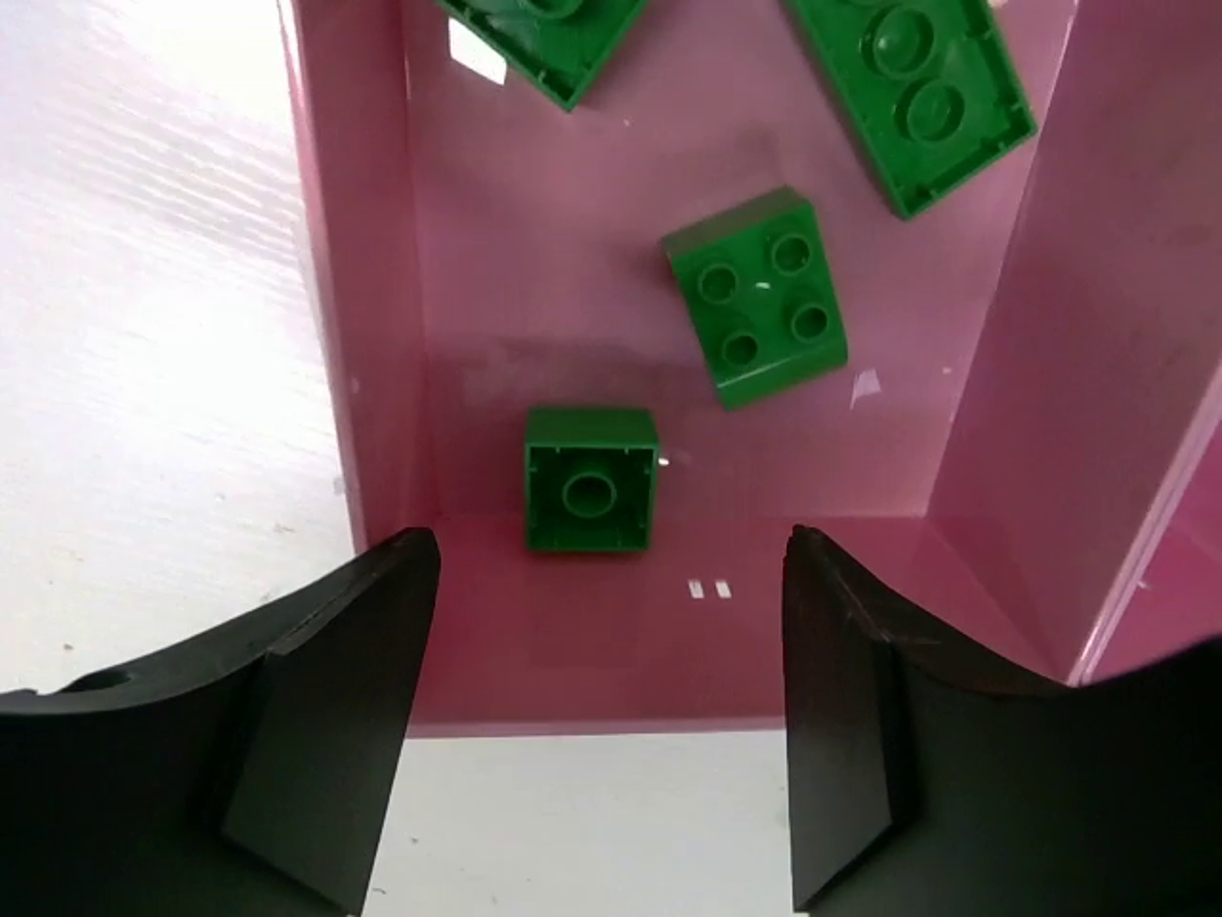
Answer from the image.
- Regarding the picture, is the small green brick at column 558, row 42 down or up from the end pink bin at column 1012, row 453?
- Up
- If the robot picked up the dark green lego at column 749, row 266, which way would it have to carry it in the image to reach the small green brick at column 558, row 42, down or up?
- Up
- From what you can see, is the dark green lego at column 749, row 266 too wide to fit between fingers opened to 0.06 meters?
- No
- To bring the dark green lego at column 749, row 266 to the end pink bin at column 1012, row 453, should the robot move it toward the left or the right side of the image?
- Right
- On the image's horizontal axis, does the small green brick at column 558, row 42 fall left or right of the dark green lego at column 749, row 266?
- Left
